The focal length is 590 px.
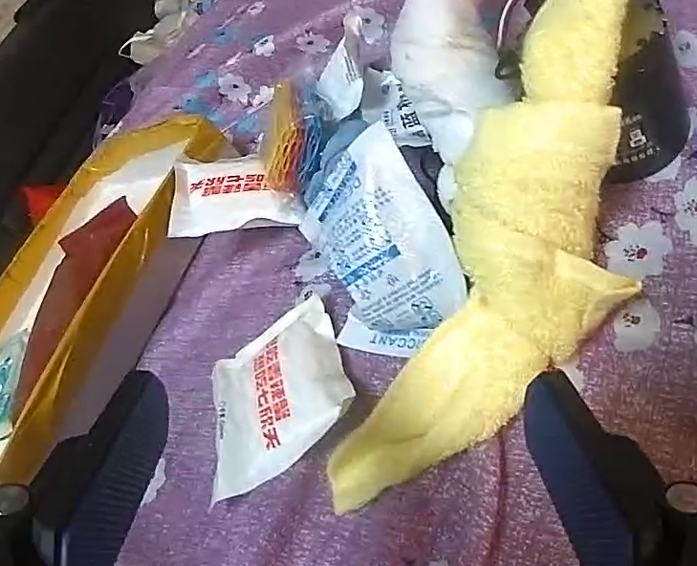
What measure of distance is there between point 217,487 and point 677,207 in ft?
0.680

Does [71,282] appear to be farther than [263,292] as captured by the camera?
Yes

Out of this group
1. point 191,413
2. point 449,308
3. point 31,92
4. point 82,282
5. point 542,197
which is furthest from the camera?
point 31,92

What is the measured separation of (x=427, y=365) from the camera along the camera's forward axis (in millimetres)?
182

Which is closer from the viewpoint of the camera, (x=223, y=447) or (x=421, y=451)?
(x=421, y=451)

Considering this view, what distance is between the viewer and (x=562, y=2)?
16.4cm

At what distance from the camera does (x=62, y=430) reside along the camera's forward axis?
0.273 metres

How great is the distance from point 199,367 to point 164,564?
0.332 ft

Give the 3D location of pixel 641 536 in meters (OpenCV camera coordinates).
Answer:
(0.039, 0.036, 0.068)

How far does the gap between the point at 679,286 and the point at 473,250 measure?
0.071 m

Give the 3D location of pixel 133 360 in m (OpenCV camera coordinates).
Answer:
(-0.119, 0.045, 0.312)

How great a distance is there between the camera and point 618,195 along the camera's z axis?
20.5 centimetres

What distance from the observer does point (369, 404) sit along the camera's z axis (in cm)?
22.0

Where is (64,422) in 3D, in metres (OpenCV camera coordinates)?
(-0.146, 0.075, 0.274)

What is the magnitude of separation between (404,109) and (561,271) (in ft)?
0.439

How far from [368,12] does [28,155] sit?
3.756 feet

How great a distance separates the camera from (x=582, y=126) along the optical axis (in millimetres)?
158

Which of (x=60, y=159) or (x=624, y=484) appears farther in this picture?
(x=60, y=159)

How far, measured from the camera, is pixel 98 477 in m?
0.083

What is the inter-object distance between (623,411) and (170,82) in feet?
1.635

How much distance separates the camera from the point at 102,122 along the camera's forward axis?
4.176 feet

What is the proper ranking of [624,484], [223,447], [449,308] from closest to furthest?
[624,484] < [449,308] < [223,447]

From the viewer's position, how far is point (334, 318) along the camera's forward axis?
25.3 cm
